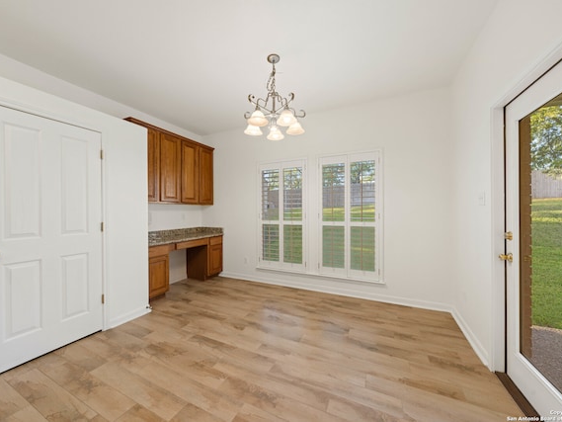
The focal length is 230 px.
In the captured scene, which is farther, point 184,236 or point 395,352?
point 184,236

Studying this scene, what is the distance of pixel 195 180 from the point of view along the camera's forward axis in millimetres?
4135

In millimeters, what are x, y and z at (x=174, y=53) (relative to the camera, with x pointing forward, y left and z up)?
(2266, 1051, 1541)

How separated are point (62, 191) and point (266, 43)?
7.66 ft

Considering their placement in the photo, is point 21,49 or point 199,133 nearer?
point 21,49

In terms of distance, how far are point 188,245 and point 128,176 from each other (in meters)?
1.41

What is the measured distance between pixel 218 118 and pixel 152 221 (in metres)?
2.03

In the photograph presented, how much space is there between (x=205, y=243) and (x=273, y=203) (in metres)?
1.39

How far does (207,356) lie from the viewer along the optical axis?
204cm

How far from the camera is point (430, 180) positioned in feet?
10.0

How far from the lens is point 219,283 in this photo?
161 inches

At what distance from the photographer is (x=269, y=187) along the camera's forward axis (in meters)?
4.11

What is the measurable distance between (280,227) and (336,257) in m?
1.06

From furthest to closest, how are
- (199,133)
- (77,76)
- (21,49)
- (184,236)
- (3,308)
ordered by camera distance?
(199,133)
(184,236)
(77,76)
(21,49)
(3,308)

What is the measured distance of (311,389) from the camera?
1.67m

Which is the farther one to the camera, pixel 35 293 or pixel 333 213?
pixel 333 213

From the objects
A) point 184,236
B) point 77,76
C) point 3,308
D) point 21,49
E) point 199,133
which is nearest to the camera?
point 3,308

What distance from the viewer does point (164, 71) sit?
256cm

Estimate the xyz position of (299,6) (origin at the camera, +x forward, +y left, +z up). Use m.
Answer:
(1.75, -0.14, 1.53)

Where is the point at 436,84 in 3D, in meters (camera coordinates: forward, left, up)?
(2.92, -1.90, 1.55)

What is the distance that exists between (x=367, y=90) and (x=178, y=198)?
318 cm

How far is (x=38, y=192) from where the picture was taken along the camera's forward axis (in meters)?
1.98

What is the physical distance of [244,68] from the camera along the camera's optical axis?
2515mm
